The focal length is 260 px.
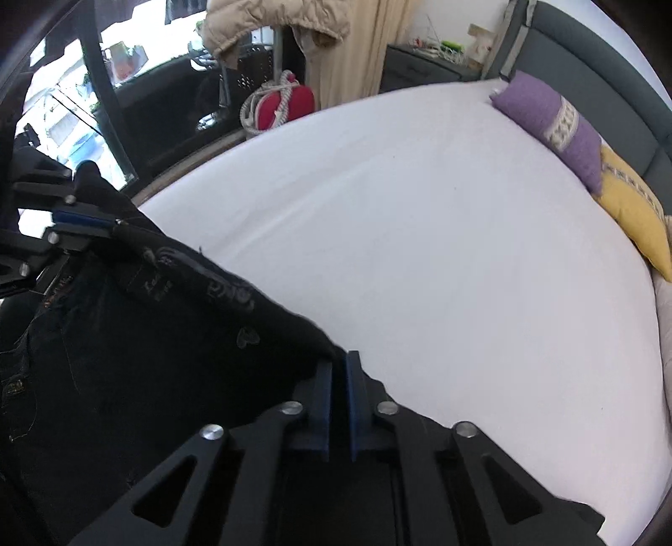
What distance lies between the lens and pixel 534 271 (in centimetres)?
22.7

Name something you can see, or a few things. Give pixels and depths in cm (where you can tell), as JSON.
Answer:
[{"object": "pants", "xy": [147, 336], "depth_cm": 12.9}, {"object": "puffy coat", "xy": [273, 21]}]

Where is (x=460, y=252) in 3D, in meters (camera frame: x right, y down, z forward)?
(0.115, -0.037, 0.220)

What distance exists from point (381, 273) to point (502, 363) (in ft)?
0.428

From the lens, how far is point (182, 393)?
12.3 cm

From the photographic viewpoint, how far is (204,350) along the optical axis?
5.12 inches

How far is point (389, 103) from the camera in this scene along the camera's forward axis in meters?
0.344

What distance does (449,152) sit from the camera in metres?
0.297

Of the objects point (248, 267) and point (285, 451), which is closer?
point (285, 451)

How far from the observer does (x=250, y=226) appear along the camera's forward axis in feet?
0.666

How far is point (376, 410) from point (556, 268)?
0.319 metres

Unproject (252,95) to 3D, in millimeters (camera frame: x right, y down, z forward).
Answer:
(-371, -864, 839)

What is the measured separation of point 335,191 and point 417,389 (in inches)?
7.30

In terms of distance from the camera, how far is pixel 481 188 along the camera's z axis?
272mm

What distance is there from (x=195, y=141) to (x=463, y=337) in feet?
4.845

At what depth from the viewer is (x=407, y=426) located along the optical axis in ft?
0.220

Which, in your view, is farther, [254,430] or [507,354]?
[507,354]

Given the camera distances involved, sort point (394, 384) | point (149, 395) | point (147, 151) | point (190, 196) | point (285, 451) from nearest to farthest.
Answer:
point (285, 451) → point (149, 395) → point (394, 384) → point (190, 196) → point (147, 151)
